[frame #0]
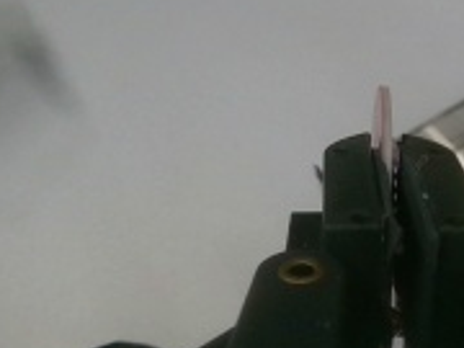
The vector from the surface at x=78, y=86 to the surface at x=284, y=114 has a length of 13.8 centimeters.
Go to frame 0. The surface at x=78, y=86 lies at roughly 37.7 centimeters from the camera.
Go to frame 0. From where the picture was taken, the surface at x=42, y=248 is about 31.1 centimeters away.
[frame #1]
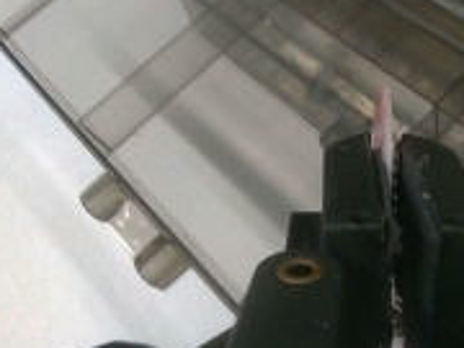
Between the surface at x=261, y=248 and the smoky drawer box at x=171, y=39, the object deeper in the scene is the smoky drawer box at x=171, y=39.
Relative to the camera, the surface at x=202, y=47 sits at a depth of 28.1 centimeters.
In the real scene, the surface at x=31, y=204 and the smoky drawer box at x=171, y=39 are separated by 10.2 centimeters, point to point.
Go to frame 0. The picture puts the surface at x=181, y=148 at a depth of 32.9 centimeters.
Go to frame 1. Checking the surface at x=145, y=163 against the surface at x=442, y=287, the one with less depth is the surface at x=442, y=287.
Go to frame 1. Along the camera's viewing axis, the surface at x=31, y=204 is 26.4 centimeters out.
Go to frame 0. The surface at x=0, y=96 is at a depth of 38.7 centimeters.
